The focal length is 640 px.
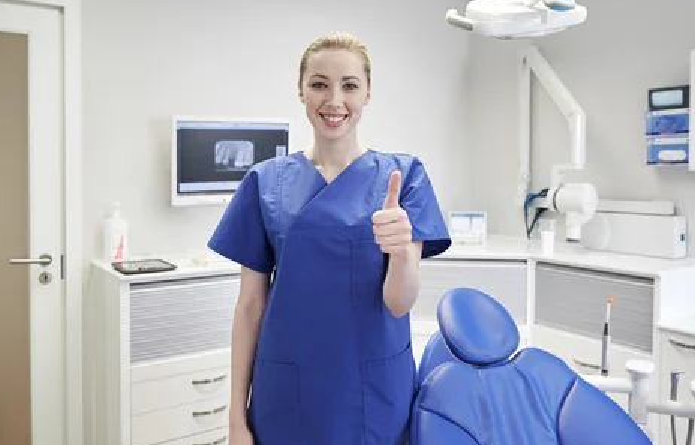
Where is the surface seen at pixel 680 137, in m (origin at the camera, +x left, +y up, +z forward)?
(-1.38, 0.35, 2.60)

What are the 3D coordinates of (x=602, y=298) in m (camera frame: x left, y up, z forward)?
(-1.03, -0.31, 2.56)

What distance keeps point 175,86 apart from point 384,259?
1807 mm

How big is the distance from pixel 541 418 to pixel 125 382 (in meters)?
1.51

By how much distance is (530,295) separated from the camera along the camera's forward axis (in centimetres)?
285

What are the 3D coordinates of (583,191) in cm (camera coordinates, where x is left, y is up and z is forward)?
(-104, 14, 278)

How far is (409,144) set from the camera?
352 centimetres

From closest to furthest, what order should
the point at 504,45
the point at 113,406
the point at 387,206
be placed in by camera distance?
the point at 387,206 < the point at 113,406 < the point at 504,45

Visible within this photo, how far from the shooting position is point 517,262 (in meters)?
2.84

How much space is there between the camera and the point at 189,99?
2.81 metres

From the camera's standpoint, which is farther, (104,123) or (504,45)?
(504,45)

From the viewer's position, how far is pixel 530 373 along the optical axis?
140 cm

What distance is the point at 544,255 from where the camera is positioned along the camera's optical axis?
2.78 meters

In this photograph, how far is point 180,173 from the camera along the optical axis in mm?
2668

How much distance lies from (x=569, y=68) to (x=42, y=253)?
255cm

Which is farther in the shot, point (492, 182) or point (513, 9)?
point (492, 182)

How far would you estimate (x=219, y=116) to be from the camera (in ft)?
9.38

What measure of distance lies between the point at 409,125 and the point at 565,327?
1.40m

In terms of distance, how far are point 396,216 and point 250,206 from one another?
0.37 m

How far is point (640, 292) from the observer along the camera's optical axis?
2.39 metres

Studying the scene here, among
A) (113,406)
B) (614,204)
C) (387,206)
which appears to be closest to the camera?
(387,206)

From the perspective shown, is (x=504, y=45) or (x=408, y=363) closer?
(x=408, y=363)

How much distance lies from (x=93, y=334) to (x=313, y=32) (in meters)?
1.70
